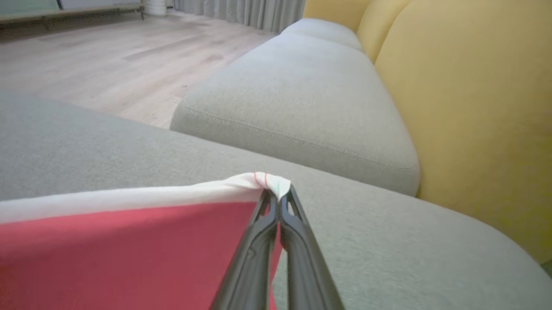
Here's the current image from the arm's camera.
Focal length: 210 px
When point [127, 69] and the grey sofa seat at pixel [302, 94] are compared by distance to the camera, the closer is the grey sofa seat at pixel [302, 94].
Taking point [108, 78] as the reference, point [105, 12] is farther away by 105.5 cm.
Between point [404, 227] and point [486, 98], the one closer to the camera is point [404, 227].
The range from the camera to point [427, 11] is 73.8 cm.
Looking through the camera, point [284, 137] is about 42.1 cm away.
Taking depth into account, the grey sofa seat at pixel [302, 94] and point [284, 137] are 14.7 cm apart.
